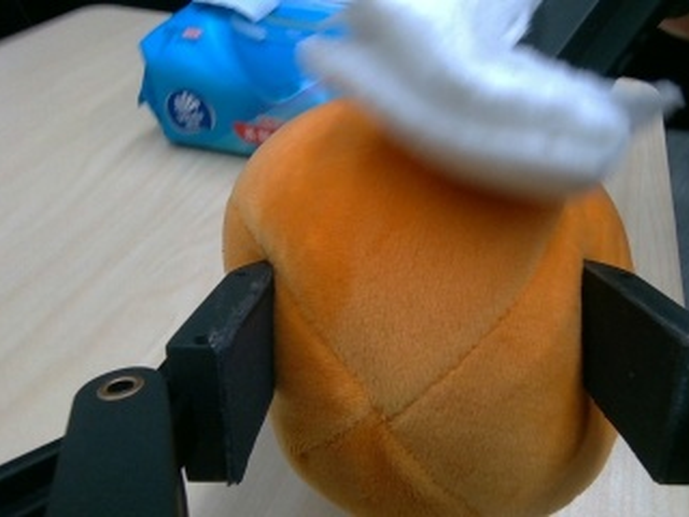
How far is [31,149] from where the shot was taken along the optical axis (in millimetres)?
343

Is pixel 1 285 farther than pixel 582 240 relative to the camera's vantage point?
Yes

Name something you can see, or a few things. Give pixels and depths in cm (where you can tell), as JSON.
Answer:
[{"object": "wipe", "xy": [468, 98]}, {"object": "ball", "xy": [412, 324], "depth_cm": 7.5}]

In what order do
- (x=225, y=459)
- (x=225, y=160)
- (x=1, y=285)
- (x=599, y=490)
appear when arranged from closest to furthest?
1. (x=225, y=459)
2. (x=599, y=490)
3. (x=1, y=285)
4. (x=225, y=160)

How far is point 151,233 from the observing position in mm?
273

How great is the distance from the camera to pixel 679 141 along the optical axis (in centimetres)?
141.0

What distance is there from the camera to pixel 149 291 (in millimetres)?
242

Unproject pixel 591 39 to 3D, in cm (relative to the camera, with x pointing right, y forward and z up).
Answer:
(4.2, 7.6, 3.7)

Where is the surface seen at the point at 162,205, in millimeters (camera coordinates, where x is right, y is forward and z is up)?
(-108, 290, 32)

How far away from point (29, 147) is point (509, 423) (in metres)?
0.38

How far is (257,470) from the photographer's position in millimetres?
176

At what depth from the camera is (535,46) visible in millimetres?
73

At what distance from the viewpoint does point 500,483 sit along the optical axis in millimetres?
73

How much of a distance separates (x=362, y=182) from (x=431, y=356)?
0.03m

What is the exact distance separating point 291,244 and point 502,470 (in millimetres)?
52

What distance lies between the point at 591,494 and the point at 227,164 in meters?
0.27

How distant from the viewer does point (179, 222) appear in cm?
27.9

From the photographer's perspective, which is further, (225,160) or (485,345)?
(225,160)
